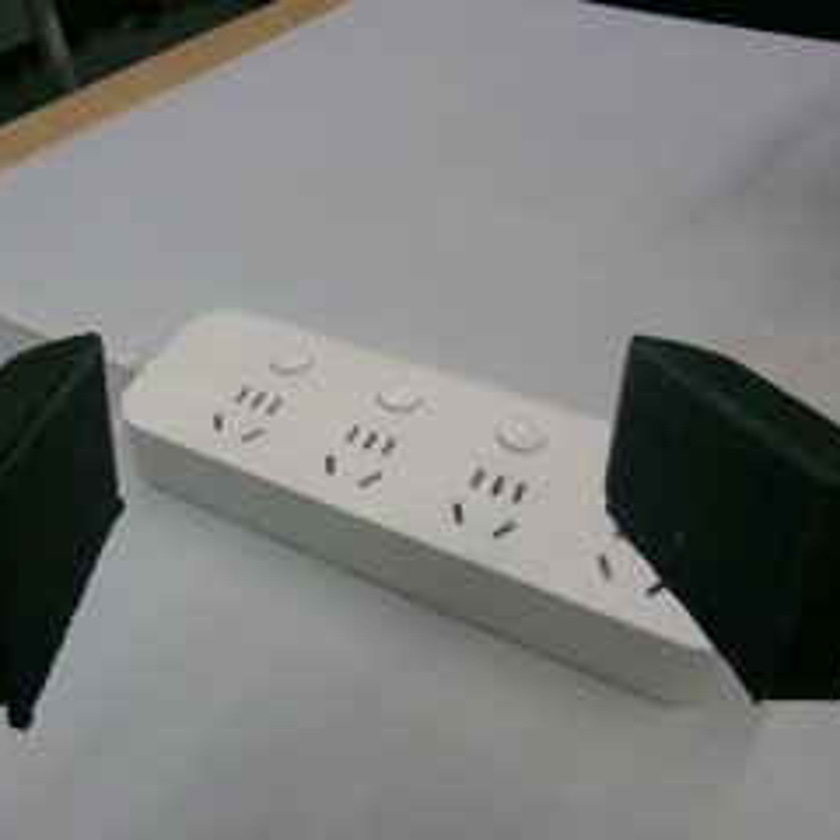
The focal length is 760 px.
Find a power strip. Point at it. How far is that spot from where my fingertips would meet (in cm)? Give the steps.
Where the fingertips would meet: at (379, 433), depth ≈ 11.2 cm
Power strip: at (421, 477), depth ≈ 23.2 cm
Forward = object depth - fingertip depth = 23.2 - 11.2 = 12.0 cm
Right of the fingertips ≈ 2.4 cm
Down from the fingertips ≈ 1.5 cm
Straight-line distance = sqrt(forward^2 + right^2 + down^2) = sqrt(12.0^2 + 2.4^2 + 1.5^2) = 12.3 cm
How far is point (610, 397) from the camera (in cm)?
29.0
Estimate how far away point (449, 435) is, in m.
0.24
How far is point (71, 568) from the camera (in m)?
0.09
